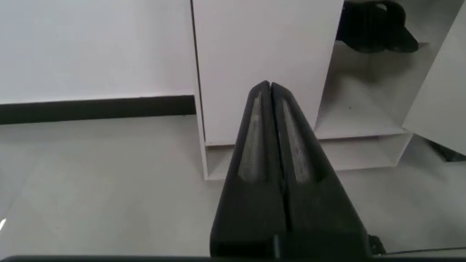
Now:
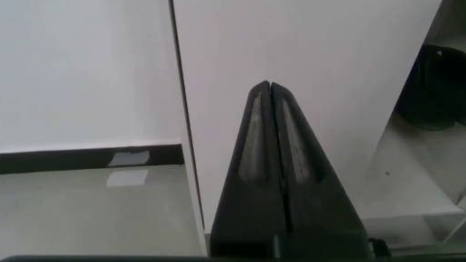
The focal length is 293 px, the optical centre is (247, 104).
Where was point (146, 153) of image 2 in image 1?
[159, 103]
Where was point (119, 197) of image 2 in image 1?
[135, 137]
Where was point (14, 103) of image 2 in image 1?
[52, 56]
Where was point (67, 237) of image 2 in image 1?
[95, 164]
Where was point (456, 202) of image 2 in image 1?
[400, 125]
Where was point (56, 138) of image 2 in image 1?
[82, 89]
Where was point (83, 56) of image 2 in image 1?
[110, 14]
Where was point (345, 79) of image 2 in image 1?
[300, 3]
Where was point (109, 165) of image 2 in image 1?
[125, 115]
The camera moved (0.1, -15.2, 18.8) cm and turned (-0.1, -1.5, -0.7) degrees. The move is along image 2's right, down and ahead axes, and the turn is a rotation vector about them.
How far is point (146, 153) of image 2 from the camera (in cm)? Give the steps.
In image 1: (159, 103)
Lens distortion: small
Without the rotation = (159, 103) rotated by (0.1, 1.5, 0.7) degrees = (167, 101)
Shift in y = 101 - 153 = -52 px
Pixels from centre = 101 - 104 = -3 px
Depth = (focal length * move down - pixels from centre * move ahead) / shift = (293 * (-15.2) - (-3) * 18.8) / (-52) = (-4453.6 - (-56.4)) / (-52) = -4397.2 / (-52) = 84.6 cm
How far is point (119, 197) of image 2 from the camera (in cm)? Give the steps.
In image 1: (135, 137)
Lens distortion: small
Without the rotation = (135, 137) rotated by (0.1, 1.5, 0.7) degrees = (143, 135)
Shift in y = 135 - 197 = -62 px
Pixels from centre = 135 - 104 = 31 px
Depth = (focal length * move down - pixels from centre * move ahead) / shift = (293 * (-15.2) - 31 * 18.8) / (-62) = (-4453.6 - 582.8) / (-62) = -5036.4 / (-62) = 81.2 cm
